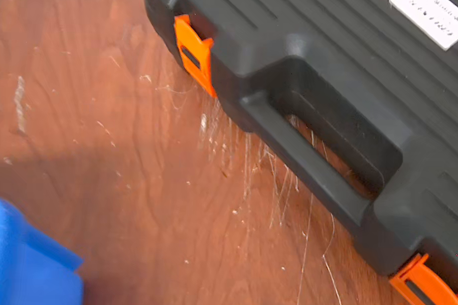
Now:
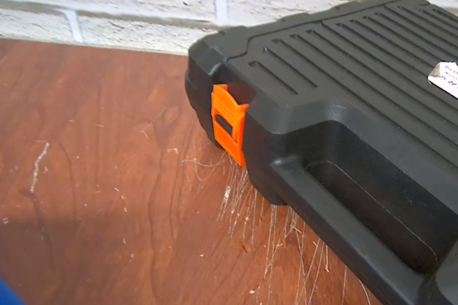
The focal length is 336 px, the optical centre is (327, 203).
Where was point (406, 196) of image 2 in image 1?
[360, 129]
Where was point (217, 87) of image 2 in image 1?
[178, 19]
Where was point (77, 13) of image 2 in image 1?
out of view
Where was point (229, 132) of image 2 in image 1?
[196, 66]
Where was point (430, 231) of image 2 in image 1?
[379, 160]
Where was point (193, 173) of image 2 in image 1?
[169, 101]
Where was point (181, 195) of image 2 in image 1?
[161, 126]
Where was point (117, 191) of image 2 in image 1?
[101, 125]
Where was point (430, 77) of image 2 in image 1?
out of view
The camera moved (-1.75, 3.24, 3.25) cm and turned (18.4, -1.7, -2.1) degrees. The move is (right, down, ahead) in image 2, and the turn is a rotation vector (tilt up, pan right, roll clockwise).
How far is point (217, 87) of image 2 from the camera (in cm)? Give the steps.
Match in image 1: (178, 19)
Lens distortion: small, but non-square pixels can throw off triangulation
Estimated depth ≈ 23.4 cm
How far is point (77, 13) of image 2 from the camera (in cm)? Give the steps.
Match in image 1: out of view, so can't triangulate
Estimated depth ≈ 39.1 cm
